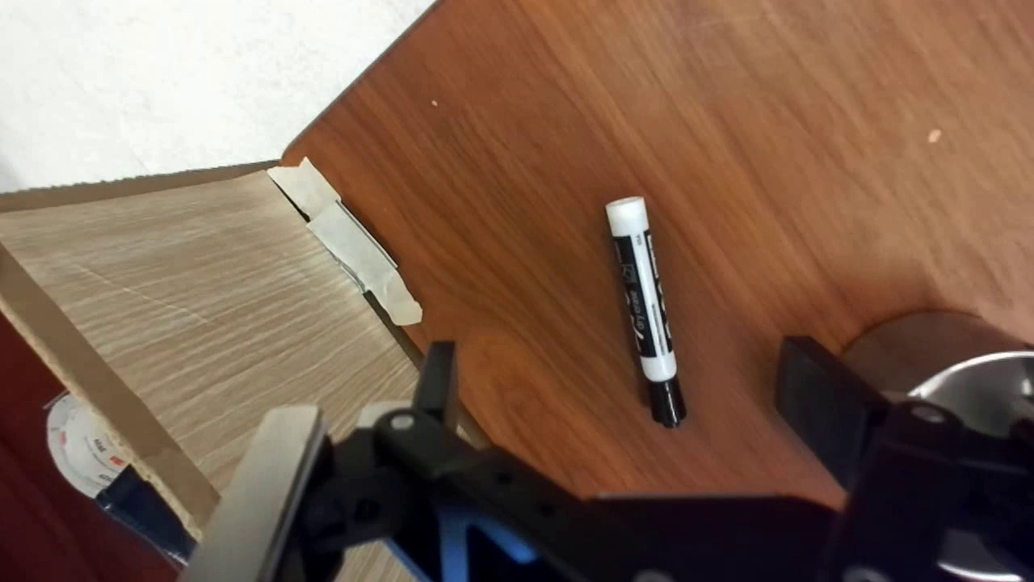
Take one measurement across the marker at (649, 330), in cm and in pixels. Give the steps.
True size ≈ 12.2 cm
Edge pixels: (623, 199), (669, 426)
Apparent size = √((669 - 623)² + (426 - 199)²) = 232 px
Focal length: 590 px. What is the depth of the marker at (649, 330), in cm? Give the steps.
Distance = focal length · true size / apparent size = 590 · 12.2 / 232 = 31.0 cm
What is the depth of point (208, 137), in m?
1.224
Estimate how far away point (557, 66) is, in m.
0.289
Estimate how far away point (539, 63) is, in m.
0.291
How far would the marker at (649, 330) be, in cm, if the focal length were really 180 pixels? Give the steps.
Distance = focal length · true size / apparent size = 180 · 12.2 / 232 = 9.5 cm
